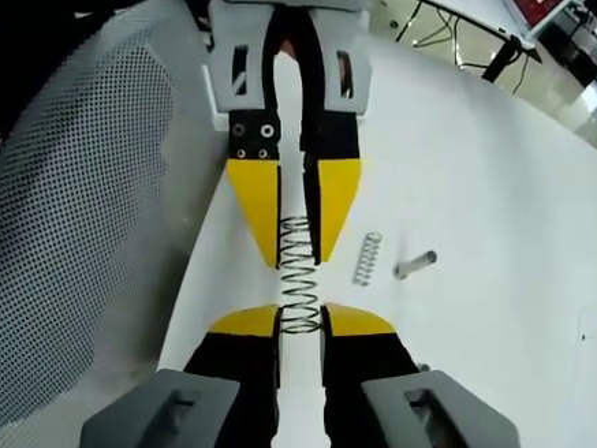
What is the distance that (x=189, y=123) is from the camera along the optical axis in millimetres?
257

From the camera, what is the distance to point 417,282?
273mm

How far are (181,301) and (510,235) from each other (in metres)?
0.39

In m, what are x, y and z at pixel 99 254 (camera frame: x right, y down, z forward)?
(-0.156, 0.030, 0.189)

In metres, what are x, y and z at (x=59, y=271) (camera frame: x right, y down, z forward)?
(-0.168, 0.041, 0.153)

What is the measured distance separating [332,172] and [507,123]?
1.581 feet

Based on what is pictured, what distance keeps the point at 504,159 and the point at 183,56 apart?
45.9 cm

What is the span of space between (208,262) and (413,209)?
0.22 m

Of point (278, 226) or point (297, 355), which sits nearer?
point (278, 226)

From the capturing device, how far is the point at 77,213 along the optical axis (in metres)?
0.16

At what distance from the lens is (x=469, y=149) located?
35.7cm

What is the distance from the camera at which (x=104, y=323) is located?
0.641 ft

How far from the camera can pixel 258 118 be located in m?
0.12

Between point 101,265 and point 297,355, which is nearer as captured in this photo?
point 101,265

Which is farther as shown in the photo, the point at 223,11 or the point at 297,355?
the point at 297,355

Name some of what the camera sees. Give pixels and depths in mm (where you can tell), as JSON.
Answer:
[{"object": "mesh chair", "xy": [62, 268]}, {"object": "spare spring", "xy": [368, 257], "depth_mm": 274}]

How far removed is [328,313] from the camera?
0.11 metres

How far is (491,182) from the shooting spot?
1.117 ft
